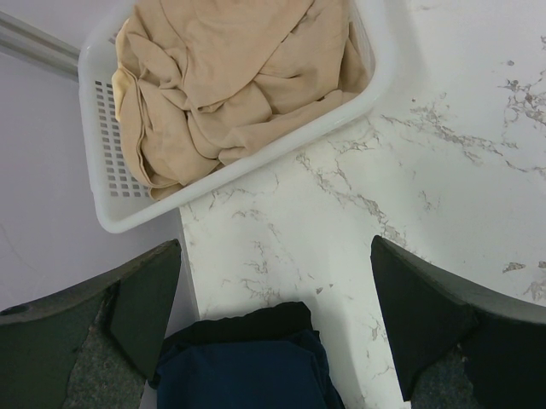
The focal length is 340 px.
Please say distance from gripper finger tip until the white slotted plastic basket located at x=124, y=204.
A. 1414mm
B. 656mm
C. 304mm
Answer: C.
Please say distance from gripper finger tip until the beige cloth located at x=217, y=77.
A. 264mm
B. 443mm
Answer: A.
